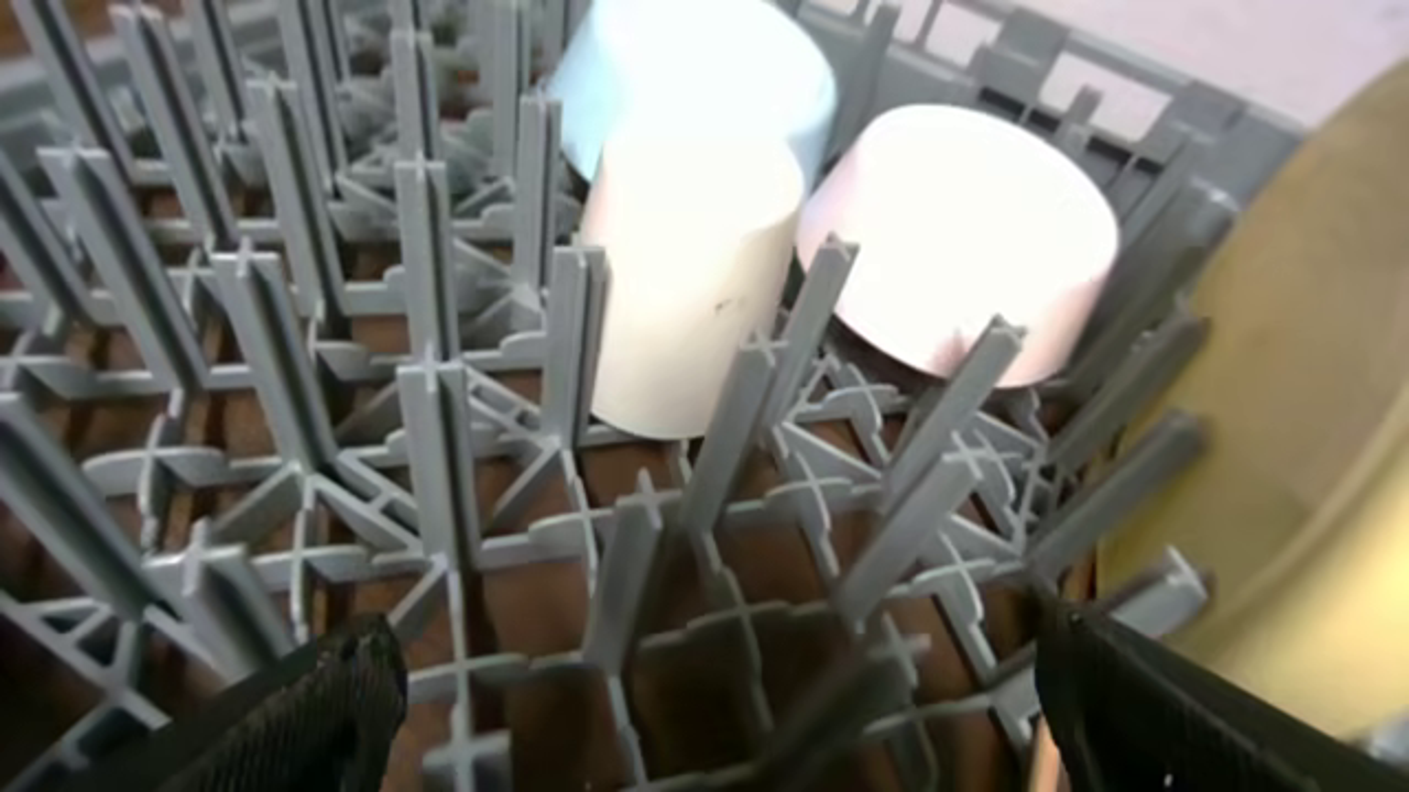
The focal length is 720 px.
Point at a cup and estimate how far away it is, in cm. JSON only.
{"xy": [685, 262], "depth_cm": 19.1}
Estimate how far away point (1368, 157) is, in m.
0.178
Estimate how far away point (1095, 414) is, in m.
0.258
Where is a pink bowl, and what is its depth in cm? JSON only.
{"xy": [967, 232], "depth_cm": 23.0}
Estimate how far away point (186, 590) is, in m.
0.113
